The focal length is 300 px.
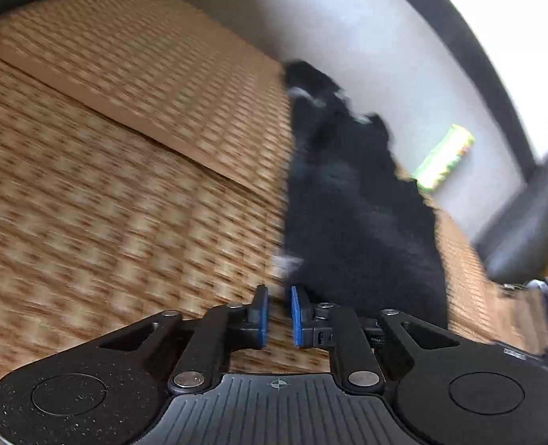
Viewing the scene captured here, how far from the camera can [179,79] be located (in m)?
0.236

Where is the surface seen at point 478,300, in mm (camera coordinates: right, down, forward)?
(418, 162, 482)

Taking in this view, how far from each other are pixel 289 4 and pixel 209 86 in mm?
387

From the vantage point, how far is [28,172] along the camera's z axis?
0.109 m

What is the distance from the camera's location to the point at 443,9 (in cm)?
46.7

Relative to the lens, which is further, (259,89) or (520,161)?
(520,161)

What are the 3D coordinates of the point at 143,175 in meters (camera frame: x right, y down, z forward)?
(-0.076, -0.027, 0.158)

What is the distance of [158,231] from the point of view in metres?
0.147

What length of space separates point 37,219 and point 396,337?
15.2cm

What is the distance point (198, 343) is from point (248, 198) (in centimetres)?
14.3

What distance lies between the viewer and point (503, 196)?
32.01 inches

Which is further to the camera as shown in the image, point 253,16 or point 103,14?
point 253,16

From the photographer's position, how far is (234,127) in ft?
0.811

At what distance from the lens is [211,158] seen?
204mm

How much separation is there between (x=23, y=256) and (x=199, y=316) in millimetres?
91

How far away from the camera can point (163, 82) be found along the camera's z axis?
0.710 feet

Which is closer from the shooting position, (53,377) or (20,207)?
(53,377)
